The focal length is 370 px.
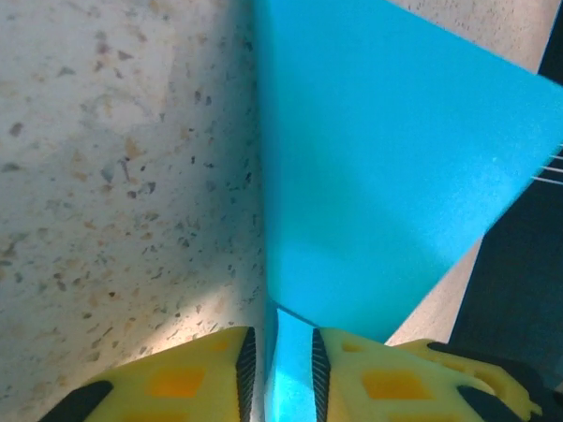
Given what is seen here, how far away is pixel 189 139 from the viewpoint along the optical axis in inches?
3.31

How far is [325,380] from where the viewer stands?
7.1 cm

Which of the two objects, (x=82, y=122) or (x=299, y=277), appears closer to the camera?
(x=82, y=122)

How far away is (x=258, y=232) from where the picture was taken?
114 millimetres

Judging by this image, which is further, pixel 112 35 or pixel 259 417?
pixel 259 417

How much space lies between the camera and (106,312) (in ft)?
0.263

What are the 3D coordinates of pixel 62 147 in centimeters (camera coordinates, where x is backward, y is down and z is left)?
(-6.3, -1.1, 3.9)

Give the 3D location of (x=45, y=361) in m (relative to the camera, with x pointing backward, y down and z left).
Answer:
(-0.072, 0.030, 0.047)

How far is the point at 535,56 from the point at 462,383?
514mm

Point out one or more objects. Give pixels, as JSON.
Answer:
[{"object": "paper", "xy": [382, 154]}]

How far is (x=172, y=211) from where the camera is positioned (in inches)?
3.39

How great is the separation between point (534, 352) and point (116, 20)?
0.698 meters

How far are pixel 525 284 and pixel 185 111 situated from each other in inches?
24.93

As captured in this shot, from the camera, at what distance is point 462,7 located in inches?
7.76

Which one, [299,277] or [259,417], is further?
[259,417]

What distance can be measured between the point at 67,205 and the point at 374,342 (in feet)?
0.222

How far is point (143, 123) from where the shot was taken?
74mm

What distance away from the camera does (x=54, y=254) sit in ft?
0.222
